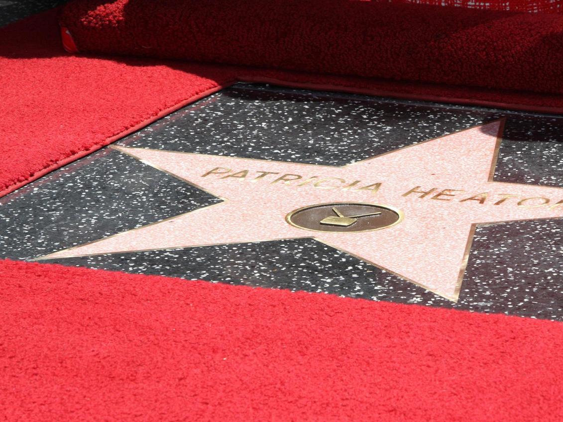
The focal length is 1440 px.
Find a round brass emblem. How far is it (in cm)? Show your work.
Pixel: (344, 217)
Opposite edges: (285, 217), (401, 216)
Apparent size = √((401 - 285)² + (217 - 216)²) = 116 px
Actual size ≈ 13.8 cm
Distance = focal length × actual size / apparent size = 1440 × 13.8 / 116 = 171.3 cm
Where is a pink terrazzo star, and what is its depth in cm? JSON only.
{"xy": [389, 181], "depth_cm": 182.8}
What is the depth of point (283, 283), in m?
1.559
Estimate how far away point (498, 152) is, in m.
1.932
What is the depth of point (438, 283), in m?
1.549
